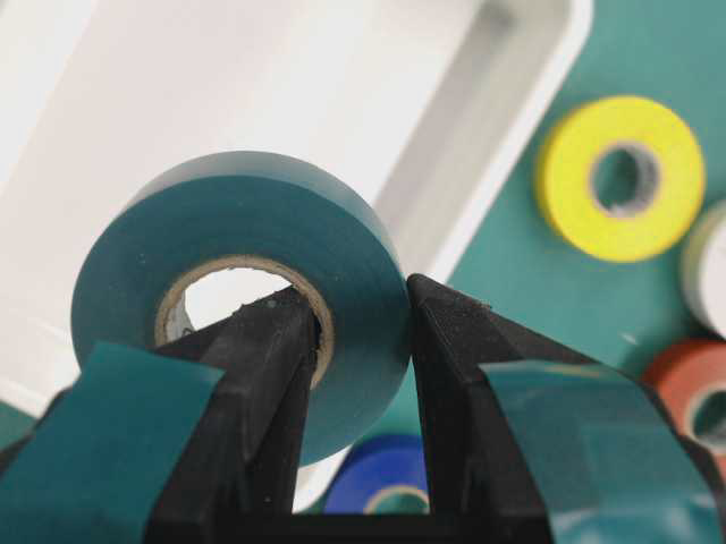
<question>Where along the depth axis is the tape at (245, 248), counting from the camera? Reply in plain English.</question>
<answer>The tape at (245, 248) has a depth from the camera of 139mm.</answer>
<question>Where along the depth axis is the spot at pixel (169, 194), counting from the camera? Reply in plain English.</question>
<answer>The spot at pixel (169, 194) has a depth from the camera of 132mm.</answer>
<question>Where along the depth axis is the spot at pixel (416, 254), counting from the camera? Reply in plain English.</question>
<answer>The spot at pixel (416, 254) has a depth from the camera of 339mm.</answer>
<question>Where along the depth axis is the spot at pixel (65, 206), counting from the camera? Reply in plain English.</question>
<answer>The spot at pixel (65, 206) has a depth from the camera of 339mm.</answer>
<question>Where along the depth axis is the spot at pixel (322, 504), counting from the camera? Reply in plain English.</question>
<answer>The spot at pixel (322, 504) has a depth from the camera of 364mm.</answer>
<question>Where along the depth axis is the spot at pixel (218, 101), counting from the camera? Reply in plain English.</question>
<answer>The spot at pixel (218, 101) has a depth from the camera of 336mm.</answer>
